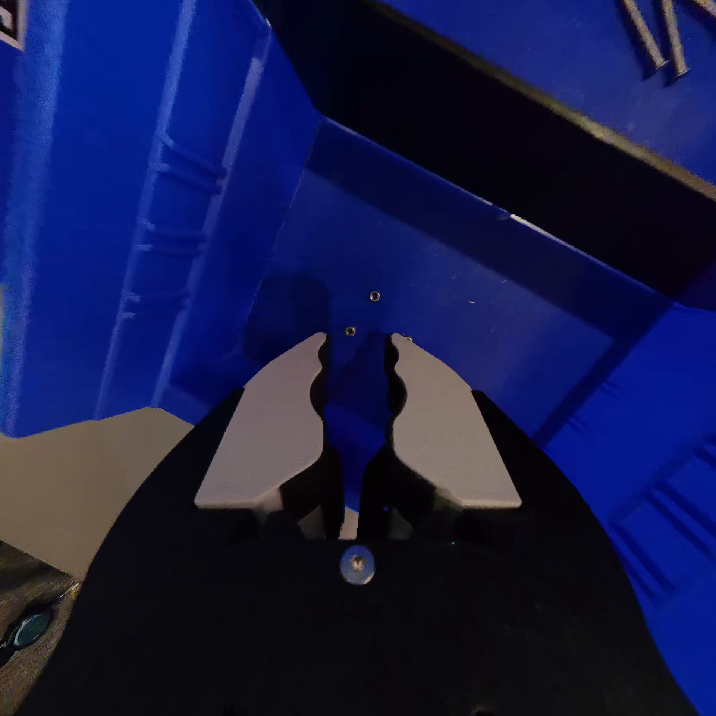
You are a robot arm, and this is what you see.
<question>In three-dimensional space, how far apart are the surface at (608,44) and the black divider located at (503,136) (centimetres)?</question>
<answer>Just about 9.0 cm.</answer>
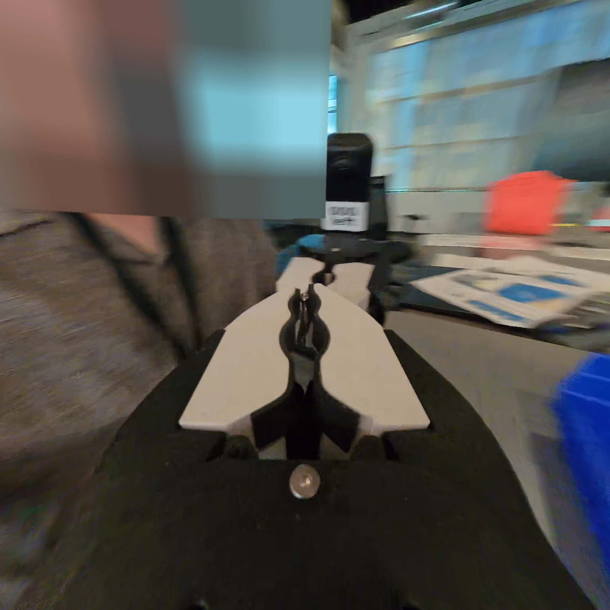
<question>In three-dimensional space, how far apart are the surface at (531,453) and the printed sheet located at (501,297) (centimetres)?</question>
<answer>Just about 45.0 cm.</answer>
